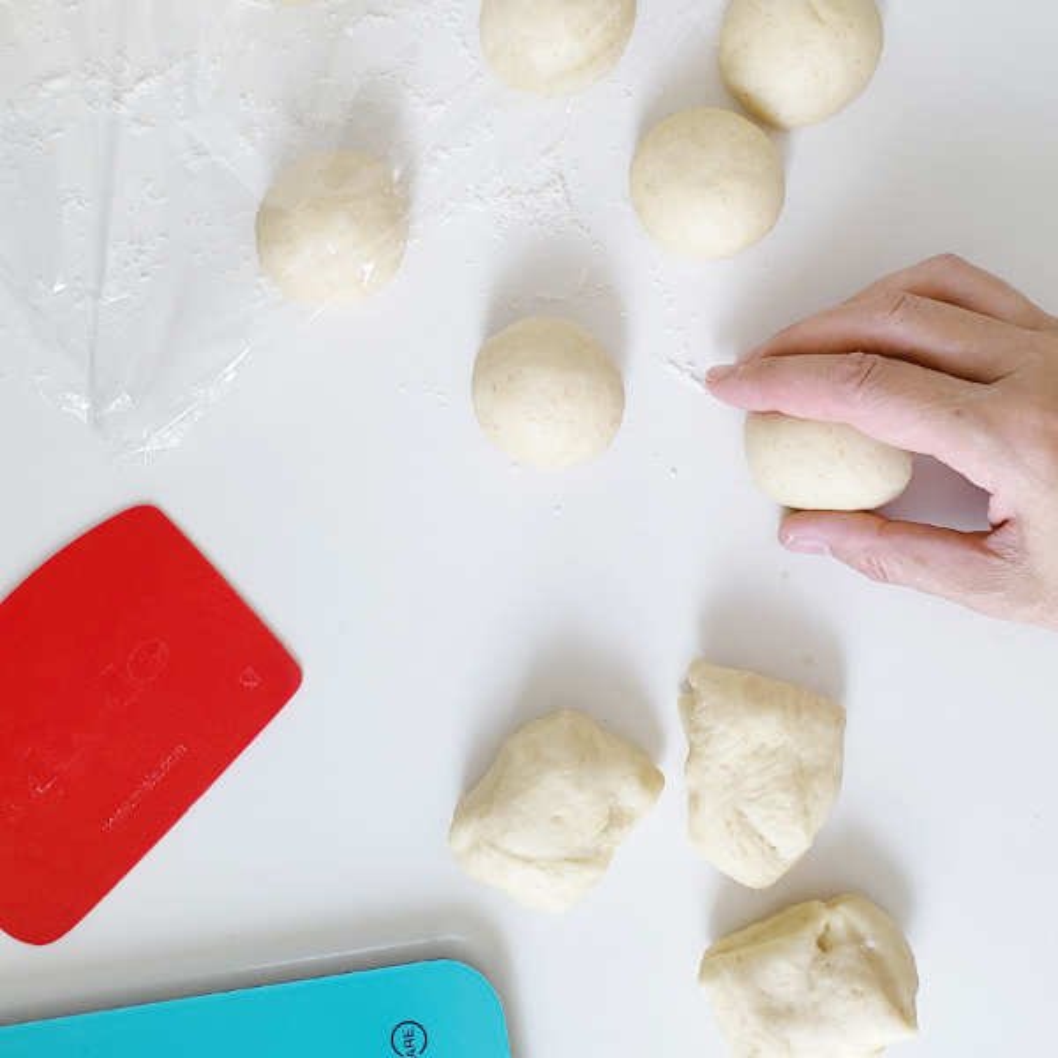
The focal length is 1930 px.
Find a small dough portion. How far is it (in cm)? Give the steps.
Location: (757, 769)
Edges: (752, 672), (764, 887)
Apparent size = √((764 − 752)² + (887 − 672)²) = 215 px
Real size ≈ 6.4 cm
Depth = focal length × real size ÷ apparent size = 1930 × 6.4 ÷ 215 = 57.5 cm
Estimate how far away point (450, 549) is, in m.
0.60
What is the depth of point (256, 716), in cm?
58.9
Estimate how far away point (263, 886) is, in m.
0.59
